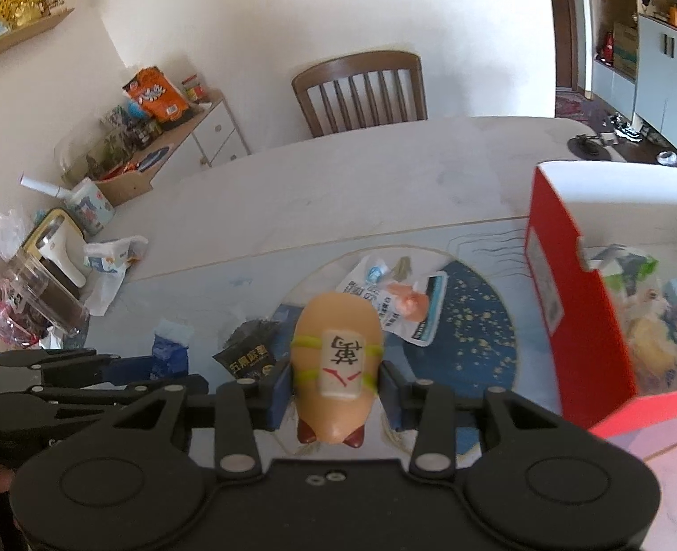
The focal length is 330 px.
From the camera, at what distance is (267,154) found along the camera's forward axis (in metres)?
0.619

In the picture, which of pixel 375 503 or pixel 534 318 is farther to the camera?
pixel 534 318

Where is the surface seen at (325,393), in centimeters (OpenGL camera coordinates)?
(-0.5, -4.6, -12.4)

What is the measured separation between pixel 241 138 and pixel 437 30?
2.871 feet

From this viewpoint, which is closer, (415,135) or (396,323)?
(396,323)

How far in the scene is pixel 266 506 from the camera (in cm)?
4.3

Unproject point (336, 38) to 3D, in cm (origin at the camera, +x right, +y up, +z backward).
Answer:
(-0.5, 82.6, -93.8)

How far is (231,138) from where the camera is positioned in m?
1.154

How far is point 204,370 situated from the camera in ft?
1.062

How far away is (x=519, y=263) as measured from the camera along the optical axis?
0.306 m

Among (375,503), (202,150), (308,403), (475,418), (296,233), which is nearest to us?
(375,503)

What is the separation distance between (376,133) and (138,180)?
23.13 inches

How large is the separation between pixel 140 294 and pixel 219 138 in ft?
2.684

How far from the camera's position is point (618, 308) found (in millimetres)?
191

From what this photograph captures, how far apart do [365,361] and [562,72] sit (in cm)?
330.8

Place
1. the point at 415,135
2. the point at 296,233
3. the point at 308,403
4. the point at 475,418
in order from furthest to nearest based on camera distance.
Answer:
the point at 415,135, the point at 296,233, the point at 308,403, the point at 475,418

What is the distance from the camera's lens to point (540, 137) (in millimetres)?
445

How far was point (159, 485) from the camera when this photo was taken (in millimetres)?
42

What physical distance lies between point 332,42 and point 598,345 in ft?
3.882

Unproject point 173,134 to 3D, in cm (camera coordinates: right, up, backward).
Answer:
(-54.1, 47.0, -92.7)

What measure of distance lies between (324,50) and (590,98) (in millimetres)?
2576

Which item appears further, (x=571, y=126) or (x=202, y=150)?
(x=202, y=150)

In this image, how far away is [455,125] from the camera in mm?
517
